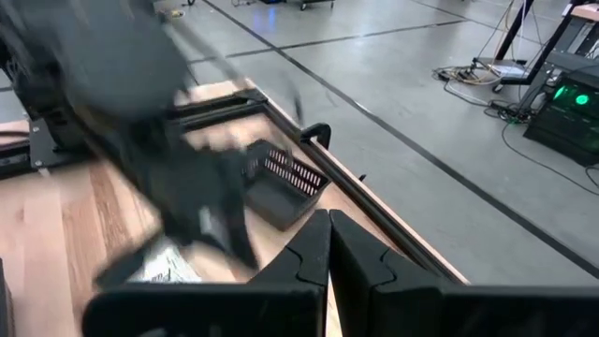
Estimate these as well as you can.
**How far is the spot at [430, 189] away from the spot at [332, 98]?
1) 6 feet 2) 4 feet 3) 1 foot 4) 2 feet**
2)

**Who's farther from the camera here, the spot at [495, 199] or the spot at [536, 148]?
1) the spot at [536, 148] 2) the spot at [495, 199]**
1)

**What is the direct line distance between the spot at [536, 148] and the spot at [309, 51]?
1) 17 feet 2) 7 feet 3) 5 feet 4) 11 feet**
2)

